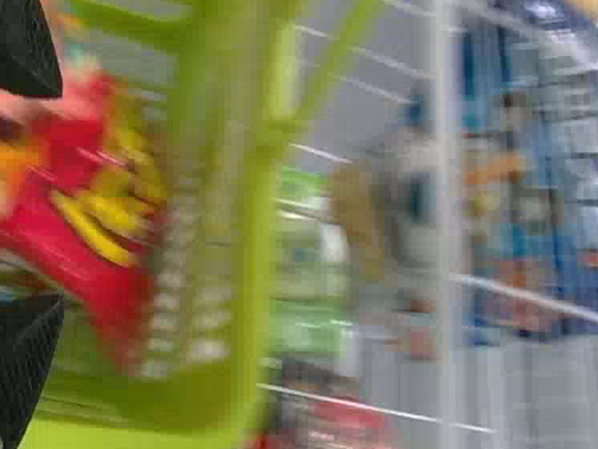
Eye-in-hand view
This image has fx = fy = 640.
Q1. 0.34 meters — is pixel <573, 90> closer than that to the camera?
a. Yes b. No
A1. b.

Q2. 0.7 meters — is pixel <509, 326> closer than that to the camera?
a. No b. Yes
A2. b.

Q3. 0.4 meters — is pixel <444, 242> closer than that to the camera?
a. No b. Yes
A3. b.

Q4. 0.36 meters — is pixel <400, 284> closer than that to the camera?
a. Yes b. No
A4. b.

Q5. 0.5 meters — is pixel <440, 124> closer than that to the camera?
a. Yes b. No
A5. a.

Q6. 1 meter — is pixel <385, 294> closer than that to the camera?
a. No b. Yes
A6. b.

